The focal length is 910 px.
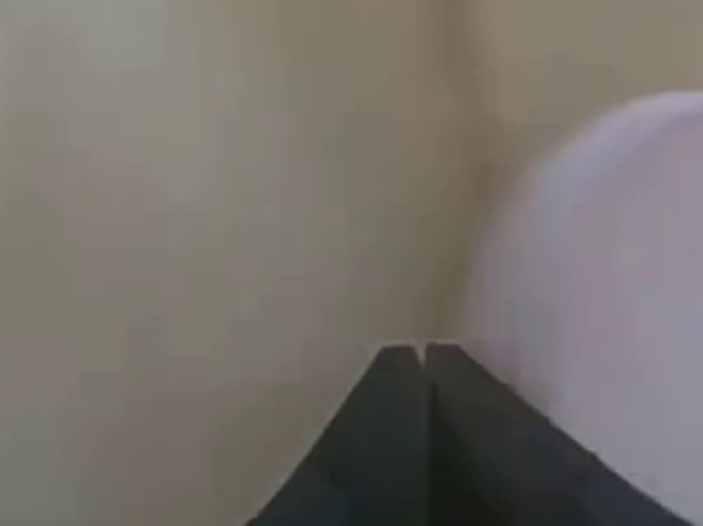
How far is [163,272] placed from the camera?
0.132 meters

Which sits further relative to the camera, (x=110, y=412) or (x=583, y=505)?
(x=110, y=412)

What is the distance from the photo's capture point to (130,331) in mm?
129

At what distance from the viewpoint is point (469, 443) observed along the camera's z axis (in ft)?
0.260

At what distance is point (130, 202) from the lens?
0.133 m

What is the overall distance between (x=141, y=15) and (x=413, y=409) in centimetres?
8.4

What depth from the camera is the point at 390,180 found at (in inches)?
5.48

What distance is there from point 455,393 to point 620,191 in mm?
63

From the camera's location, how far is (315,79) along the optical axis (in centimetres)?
14.1

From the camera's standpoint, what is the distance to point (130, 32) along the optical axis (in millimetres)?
138

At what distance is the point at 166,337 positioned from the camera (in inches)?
5.12

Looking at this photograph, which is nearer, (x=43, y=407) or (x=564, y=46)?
(x=43, y=407)

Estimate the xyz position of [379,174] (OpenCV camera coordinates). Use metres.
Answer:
(0.004, -0.014, 0.139)

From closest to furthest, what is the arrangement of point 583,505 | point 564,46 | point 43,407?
point 583,505, point 43,407, point 564,46

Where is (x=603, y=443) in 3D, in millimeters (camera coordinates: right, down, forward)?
(36, 26, 132)

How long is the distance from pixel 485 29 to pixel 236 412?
73 mm

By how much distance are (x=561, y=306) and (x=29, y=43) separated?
0.089 metres

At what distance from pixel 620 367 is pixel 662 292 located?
0.014 meters

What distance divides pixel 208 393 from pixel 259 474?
1.3 centimetres

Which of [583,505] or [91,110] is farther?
[91,110]

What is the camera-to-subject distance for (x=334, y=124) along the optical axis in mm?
140

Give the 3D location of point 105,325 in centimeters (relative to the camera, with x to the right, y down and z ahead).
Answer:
(-3.5, 0.9, 12.9)

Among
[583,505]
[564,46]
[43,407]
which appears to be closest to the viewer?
[583,505]
